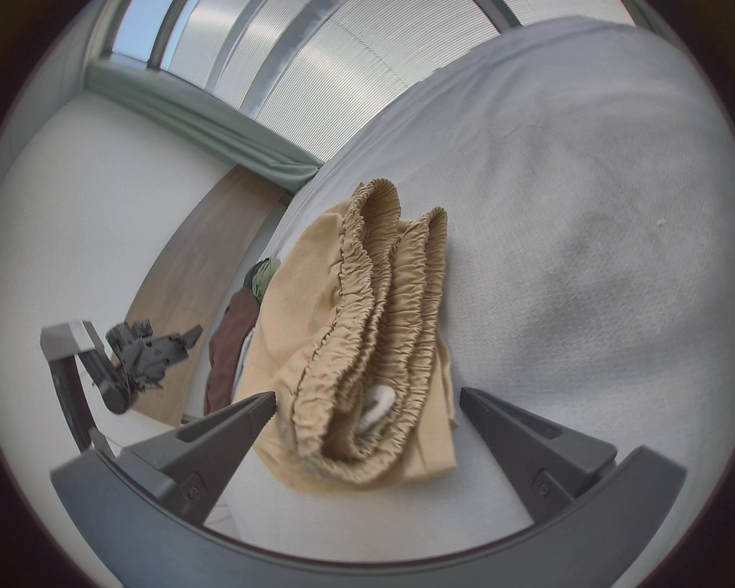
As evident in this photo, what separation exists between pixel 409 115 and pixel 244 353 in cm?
61.2

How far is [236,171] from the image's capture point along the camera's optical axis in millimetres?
1025

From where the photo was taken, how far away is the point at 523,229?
79 mm

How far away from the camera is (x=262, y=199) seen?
1.113 m

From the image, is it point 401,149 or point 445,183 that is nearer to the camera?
point 445,183

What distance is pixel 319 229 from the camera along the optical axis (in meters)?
0.166

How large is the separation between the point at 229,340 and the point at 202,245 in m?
0.741

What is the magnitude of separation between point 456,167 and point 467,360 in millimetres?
147

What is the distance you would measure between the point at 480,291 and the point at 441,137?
0.654 ft

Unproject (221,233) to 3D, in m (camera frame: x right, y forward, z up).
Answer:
(-0.789, 0.900, 0.330)

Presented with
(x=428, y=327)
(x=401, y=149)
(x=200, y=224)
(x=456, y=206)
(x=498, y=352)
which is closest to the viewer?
(x=498, y=352)

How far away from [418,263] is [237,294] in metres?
0.601

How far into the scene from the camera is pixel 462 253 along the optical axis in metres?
0.104

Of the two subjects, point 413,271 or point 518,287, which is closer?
point 518,287

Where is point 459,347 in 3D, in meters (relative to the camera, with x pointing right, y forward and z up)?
(0.043, 0.084, -0.024)

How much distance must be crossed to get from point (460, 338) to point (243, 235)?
121.9cm

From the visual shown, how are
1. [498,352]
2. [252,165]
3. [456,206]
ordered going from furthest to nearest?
[252,165] → [456,206] → [498,352]

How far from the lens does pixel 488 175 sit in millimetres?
108

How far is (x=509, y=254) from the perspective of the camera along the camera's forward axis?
0.081 meters

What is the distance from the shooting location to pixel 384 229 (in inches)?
4.40

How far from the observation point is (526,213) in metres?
0.080

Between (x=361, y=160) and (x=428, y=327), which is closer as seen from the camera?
(x=428, y=327)

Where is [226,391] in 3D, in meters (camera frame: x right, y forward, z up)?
(-0.306, 0.351, -0.212)
